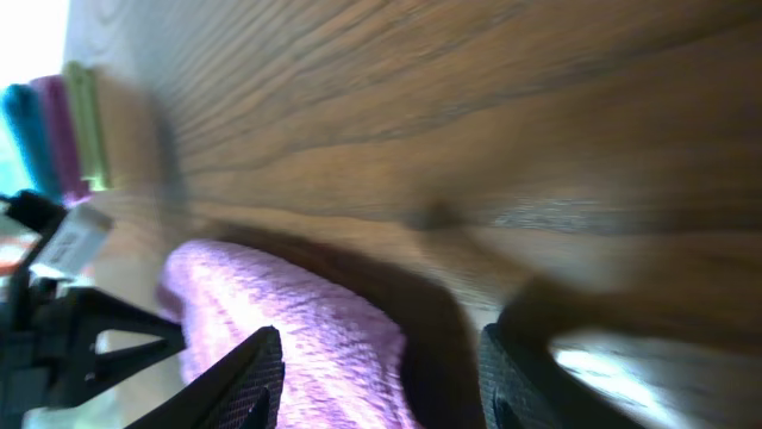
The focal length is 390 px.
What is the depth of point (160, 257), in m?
0.344
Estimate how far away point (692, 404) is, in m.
0.067
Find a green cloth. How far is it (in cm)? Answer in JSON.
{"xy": [77, 76], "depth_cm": 46.2}
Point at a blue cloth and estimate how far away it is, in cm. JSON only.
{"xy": [25, 106], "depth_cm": 43.3}
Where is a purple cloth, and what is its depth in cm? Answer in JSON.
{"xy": [239, 291], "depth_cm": 17.2}
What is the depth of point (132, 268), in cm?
45.5
